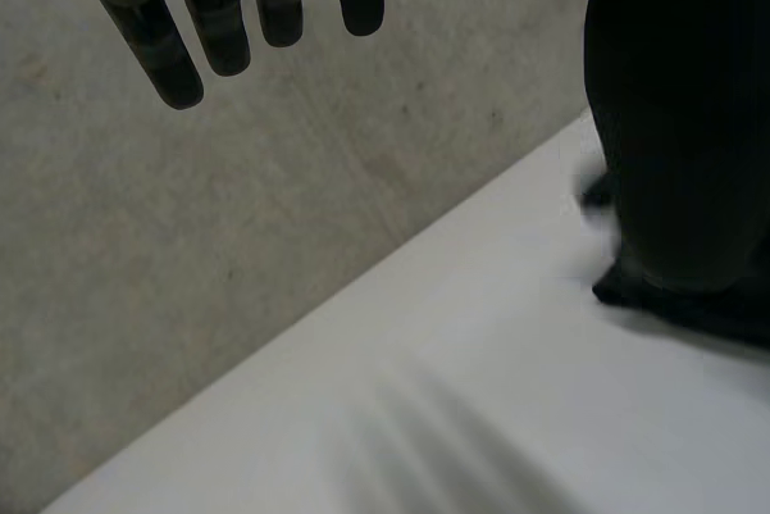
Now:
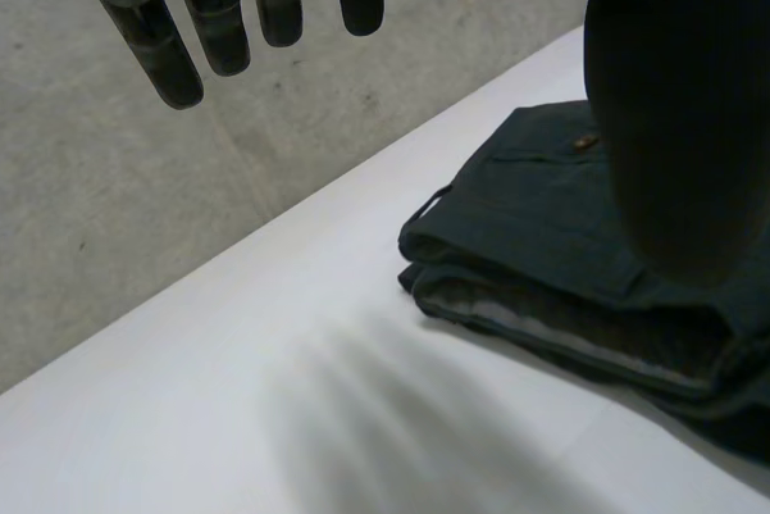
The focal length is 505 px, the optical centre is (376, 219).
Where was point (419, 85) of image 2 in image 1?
[543, 98]
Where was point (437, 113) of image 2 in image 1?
[563, 126]
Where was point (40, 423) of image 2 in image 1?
[211, 446]
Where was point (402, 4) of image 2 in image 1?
[522, 19]
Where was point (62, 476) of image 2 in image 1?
[249, 497]
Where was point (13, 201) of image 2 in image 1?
[172, 234]
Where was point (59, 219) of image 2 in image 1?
[210, 250]
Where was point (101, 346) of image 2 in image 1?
[253, 372]
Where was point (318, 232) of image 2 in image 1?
[463, 251]
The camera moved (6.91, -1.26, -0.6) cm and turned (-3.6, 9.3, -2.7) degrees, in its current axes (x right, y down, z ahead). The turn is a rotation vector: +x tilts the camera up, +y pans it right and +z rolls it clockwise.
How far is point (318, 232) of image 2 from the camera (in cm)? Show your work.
Same point in image 1: (463, 251)
Lens distortion: small
With the camera's turn undone = (463, 251) rotated by (3.6, -9.3, 2.7) degrees = (379, 221)
Parallax in x = 379 − 318 = 61 px
Pixels from centre = 379 − 376 = 3 px
Depth = (focal length × move right − pixels from centre × move ahead) / parallax = (505 × 6.91 − 3 × (-0.6)) / 61 = (3489.55 − (-1.8)) / 61 = 3491.35 / 61 = 57.2 cm
